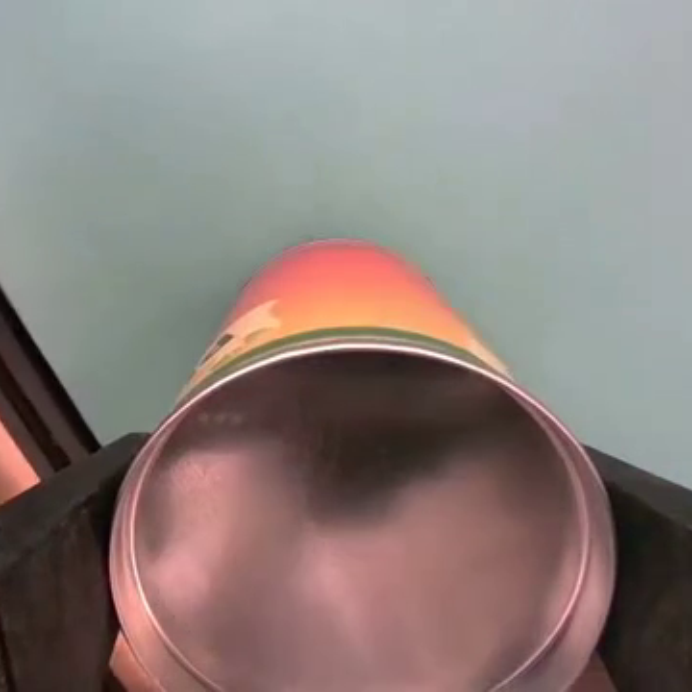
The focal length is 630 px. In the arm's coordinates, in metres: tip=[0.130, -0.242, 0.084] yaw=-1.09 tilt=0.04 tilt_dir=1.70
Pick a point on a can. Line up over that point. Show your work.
Can: at (362, 489)
Where the gripper would land: (345, 460)
Gap right in the image: about 0.001 m
Gap up in the image: about 0.003 m
Image right, in the arm's axes = (cos(yaw), sin(yaw)) = (cos(-1.09), sin(-1.09)) = (0.462, -0.887)
Image up, in the arm's axes = (-sin(yaw), cos(yaw)) = (0.887, 0.462)
Move = gap right * image right + gap up * image up = 0.001 * (0.462, -0.887) + 0.003 * (0.887, 0.462) = (0.003, 0.000) m
Target = tip + move = (0.130, -0.242) + (0.003, 0.000) = (0.133, -0.242) m
Distance to move = sqrt(0.003^2 + 0.000^2) = 0.003 m
Already lined up (within 0.02 m)? 0.003 < 0.02, so yes
